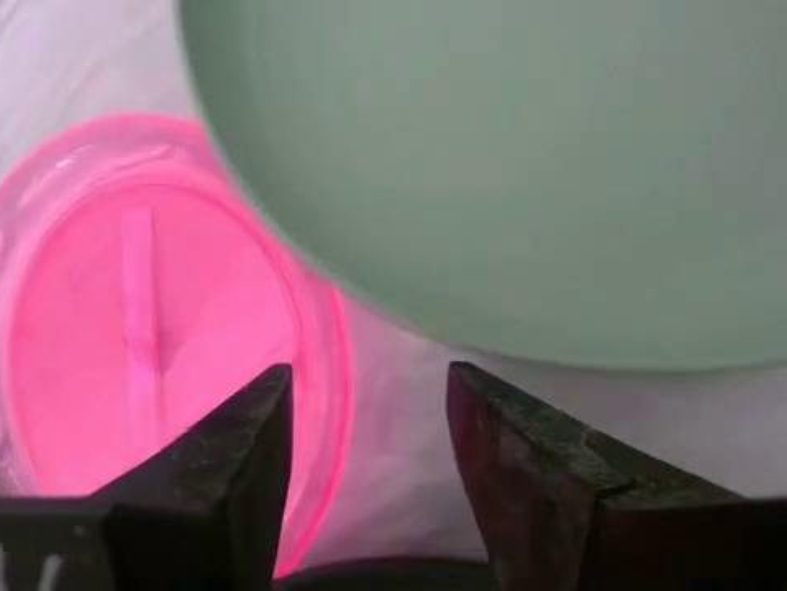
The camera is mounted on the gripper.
offset from gripper axis to the green plate seen at x=517, y=164 - Right 4 cm, then up 4 cm.
the pink plate seen at x=138, y=337 offset from the jaw tips along pointing direction - 6 cm.
lateral correction for the pink plate seen at x=138, y=337 - Left.
the green plate seen at x=517, y=164 forward offset from fingertips along the gripper's axis - 4 cm.
